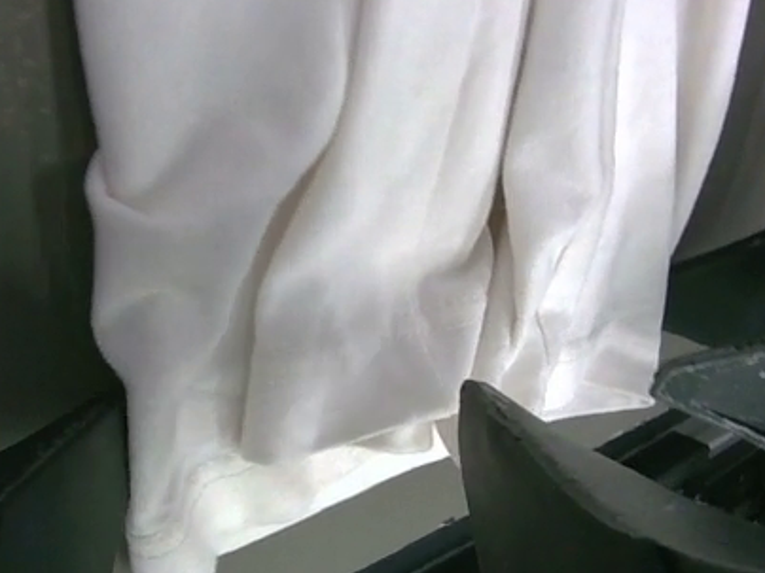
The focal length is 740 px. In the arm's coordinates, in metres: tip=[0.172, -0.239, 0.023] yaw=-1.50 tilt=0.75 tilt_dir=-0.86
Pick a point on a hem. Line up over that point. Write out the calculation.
Hem: pixel (171, 560)
Spot straight below the gripper: (289, 400)
Error right in the picture ~ -0.027 m
Error up in the picture ~ -0.032 m
Picture right, in the arm's axes = (cos(yaw), sin(yaw)) = (cos(-1.50), sin(-1.50)) = (0.071, -0.997)
Picture up, in the arm's axes = (-sin(yaw), cos(yaw)) = (0.997, 0.071)
Move = error right * picture right + error up * picture up = -0.027 * (0.071, -0.997) + (-0.032) * (0.997, 0.071) = (-0.034, 0.025) m
New position = tip + move = (0.172, -0.239) + (-0.034, 0.025) = (0.138, -0.214) m
Distance to move = sqrt((-0.034)**2 + 0.025**2) = 0.042 m
Lined up already (within 0.02 m)? 0.042 >= 0.02, so no
